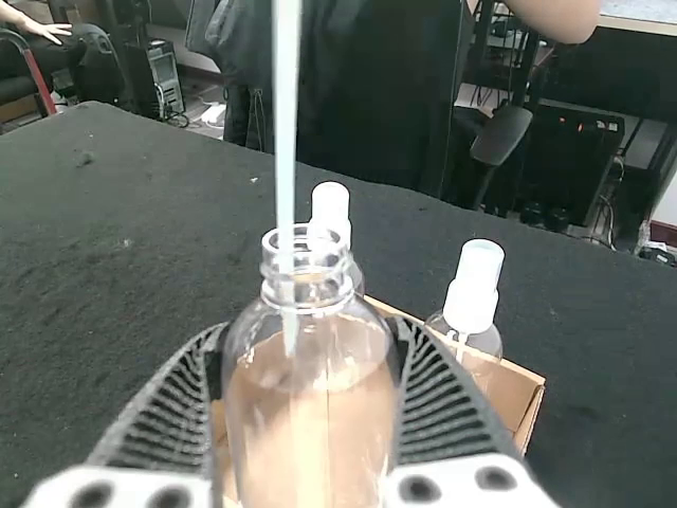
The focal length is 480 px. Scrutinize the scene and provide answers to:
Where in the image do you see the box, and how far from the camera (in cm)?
(520, 389), 25.1 cm

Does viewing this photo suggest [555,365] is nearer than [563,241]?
Yes

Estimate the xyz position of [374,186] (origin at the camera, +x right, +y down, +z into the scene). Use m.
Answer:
(0.042, -0.060, 0.463)

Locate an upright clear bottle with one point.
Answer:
(307, 414)

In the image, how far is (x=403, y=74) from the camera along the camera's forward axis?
666 mm

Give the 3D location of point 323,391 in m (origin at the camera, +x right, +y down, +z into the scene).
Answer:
(-0.002, 0.032, 0.109)

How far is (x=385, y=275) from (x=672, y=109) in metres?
1.579

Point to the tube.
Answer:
[287, 160]

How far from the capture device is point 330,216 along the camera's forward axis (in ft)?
0.740

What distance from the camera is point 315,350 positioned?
110 millimetres

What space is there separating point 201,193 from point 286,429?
0.372m

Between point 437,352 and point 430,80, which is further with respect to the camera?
point 430,80

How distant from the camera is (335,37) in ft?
2.121

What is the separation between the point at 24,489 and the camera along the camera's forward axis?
0.252 metres

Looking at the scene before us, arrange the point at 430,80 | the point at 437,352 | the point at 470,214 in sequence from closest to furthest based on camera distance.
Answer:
1. the point at 437,352
2. the point at 470,214
3. the point at 430,80

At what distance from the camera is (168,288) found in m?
0.359

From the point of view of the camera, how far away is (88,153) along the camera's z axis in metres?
0.507

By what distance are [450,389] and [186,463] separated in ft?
0.171

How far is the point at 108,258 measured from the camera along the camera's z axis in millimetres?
383

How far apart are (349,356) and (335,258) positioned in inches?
0.92
